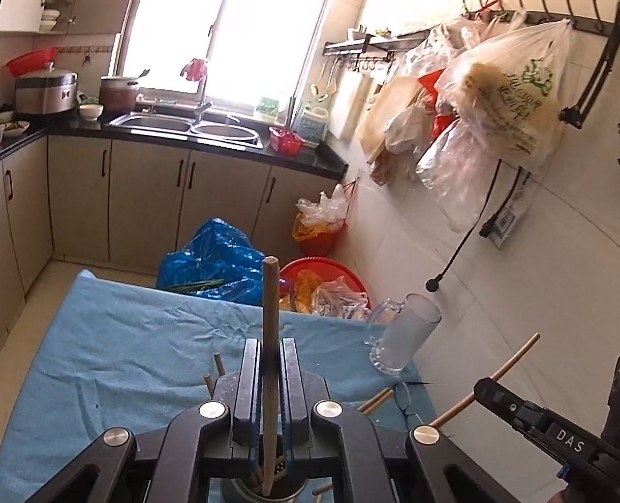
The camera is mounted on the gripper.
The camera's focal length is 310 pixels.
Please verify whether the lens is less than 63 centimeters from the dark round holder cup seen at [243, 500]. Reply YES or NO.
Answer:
YES.
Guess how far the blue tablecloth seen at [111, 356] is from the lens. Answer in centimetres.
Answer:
38.1 centimeters.
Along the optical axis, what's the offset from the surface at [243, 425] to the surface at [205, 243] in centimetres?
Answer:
84.8 centimeters.
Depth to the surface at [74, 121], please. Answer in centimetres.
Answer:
107.1 centimeters.
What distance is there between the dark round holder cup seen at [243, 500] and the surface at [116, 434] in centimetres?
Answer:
29.9 centimeters.
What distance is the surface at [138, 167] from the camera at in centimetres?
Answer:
120.0 centimeters.
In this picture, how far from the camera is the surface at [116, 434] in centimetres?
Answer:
5.7 centimeters.
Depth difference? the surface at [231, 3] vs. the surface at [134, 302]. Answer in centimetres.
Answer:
87.4 centimeters.
